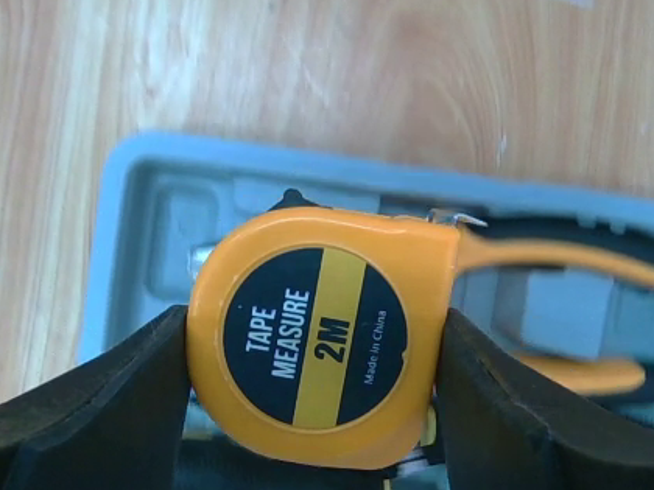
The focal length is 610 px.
[request] What's the depth to the spot at [604, 67]?
[reply] Somewhere near 20.2 centimetres.
[request] Out of the spot at [629, 414] and the spot at [477, 411], which one is the farther away?
[reply] I'd go with the spot at [629, 414].
[request] how far between the spot at [629, 414] and the spot at [604, 67]
[reply] They're about 11.6 centimetres apart.
[request] I need the depth offset of the spot at [321, 199] relative to the spot at [284, 450], please.
[reply] About 4.9 centimetres further away.
[request] Judge whether the spot at [640, 403] lies more than 40 centimetres away from the camera. Answer yes or no.
[reply] no
[request] The spot at [640, 403] to the spot at [477, 411], how far?
[reply] approx 11.3 centimetres
[request] Tell me if the spot at [61, 36] is beyond 40 centimetres from the camera. Answer yes or no.
[reply] no
[request] Calculate the distance from the spot at [61, 36] to the spot at [321, 199].
[reply] approx 10.1 centimetres
